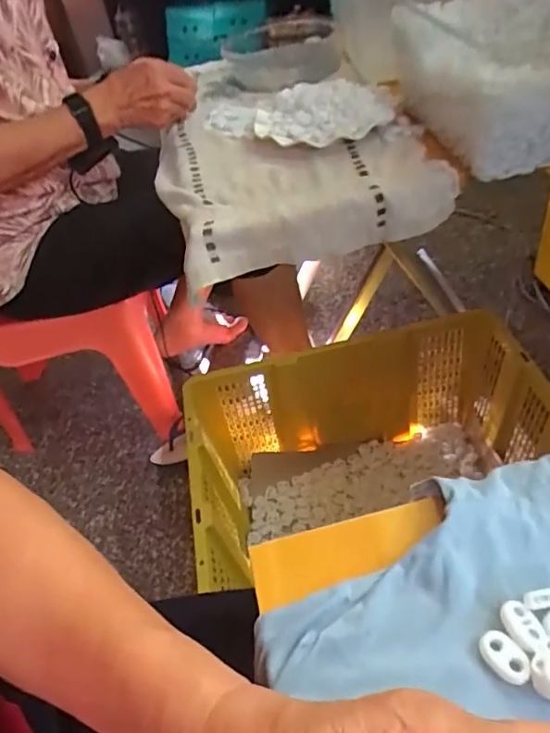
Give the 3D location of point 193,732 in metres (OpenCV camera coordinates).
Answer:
(-0.030, 0.135, 0.204)

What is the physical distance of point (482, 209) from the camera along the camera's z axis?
1.375 m

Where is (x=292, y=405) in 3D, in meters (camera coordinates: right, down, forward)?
(0.030, 0.069, 0.965)

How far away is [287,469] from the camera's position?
0.951m

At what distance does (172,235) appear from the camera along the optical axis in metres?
0.952

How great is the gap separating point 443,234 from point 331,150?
69.2cm

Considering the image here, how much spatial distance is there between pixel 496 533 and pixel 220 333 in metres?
0.946

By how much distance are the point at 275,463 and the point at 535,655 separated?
28.63 inches

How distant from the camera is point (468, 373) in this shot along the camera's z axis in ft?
2.838

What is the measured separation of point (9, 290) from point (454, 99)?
2.040 feet

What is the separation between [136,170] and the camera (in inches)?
35.72

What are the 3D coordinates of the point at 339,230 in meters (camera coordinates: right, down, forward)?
(0.072, -0.152, 0.619)

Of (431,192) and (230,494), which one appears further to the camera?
(230,494)

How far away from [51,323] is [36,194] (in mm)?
183

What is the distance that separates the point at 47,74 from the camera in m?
0.762

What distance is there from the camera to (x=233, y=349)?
3.935 feet

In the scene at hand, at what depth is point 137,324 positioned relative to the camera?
0.919m

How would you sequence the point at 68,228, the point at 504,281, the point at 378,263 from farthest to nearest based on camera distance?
1. the point at 504,281
2. the point at 68,228
3. the point at 378,263

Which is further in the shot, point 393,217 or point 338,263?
point 338,263

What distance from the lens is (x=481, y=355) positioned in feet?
2.730

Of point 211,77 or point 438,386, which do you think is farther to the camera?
point 211,77

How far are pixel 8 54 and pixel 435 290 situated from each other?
0.751 meters

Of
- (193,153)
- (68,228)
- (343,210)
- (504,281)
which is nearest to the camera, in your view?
(343,210)
